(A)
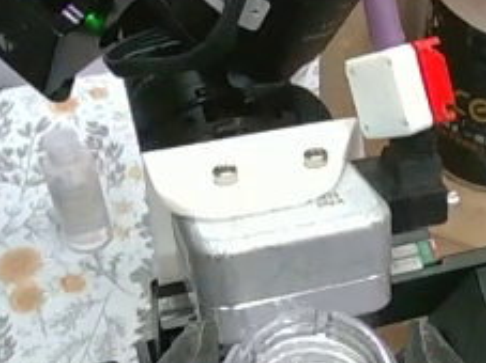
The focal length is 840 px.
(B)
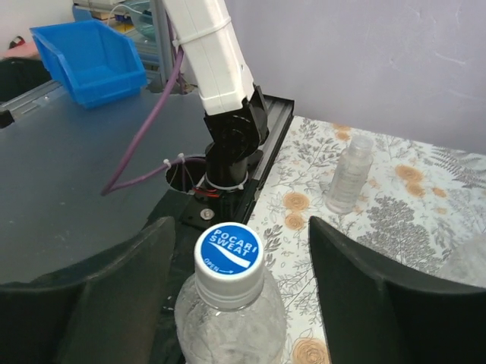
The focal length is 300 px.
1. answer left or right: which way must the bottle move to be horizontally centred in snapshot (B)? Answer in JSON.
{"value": "left"}
